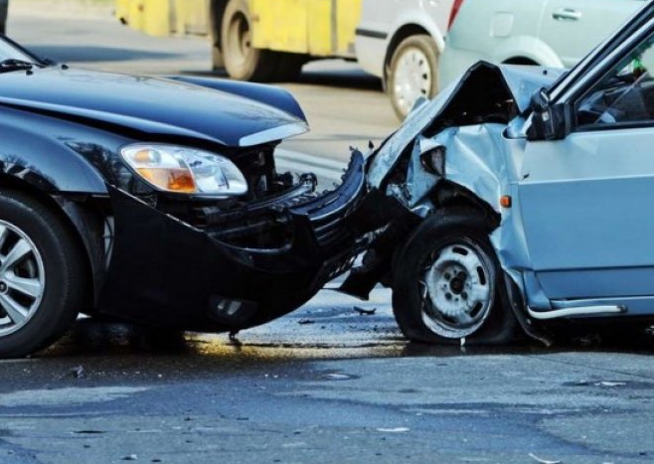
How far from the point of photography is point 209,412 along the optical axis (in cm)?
1074

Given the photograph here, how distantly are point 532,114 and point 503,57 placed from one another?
30.6 ft

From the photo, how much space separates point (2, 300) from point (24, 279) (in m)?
0.11

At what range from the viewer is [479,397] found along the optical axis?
11.1 metres

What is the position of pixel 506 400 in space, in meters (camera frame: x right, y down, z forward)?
(0.59, 0.56, 11.02)

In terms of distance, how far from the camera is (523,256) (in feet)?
40.8

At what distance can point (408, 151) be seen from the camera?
12941mm

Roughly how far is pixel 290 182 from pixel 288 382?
1.74m

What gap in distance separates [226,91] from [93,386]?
272cm

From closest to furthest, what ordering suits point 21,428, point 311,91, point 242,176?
point 21,428 → point 242,176 → point 311,91

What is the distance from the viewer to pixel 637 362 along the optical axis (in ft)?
39.8

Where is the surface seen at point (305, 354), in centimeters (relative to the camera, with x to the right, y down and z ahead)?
(-8, 47, 1287)

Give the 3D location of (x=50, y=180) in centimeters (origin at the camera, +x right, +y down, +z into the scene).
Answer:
(-99, -18, 1196)

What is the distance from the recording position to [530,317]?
12530 millimetres

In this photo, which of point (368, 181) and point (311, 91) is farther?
point (311, 91)

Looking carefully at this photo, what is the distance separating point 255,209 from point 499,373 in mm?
1104

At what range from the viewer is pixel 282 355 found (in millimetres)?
12794

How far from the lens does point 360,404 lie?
35.9 ft

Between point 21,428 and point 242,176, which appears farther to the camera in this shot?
point 242,176

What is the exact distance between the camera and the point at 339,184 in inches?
526

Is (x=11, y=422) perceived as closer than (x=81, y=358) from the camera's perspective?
Yes

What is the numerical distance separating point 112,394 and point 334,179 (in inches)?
387

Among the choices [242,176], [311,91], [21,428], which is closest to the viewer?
[21,428]
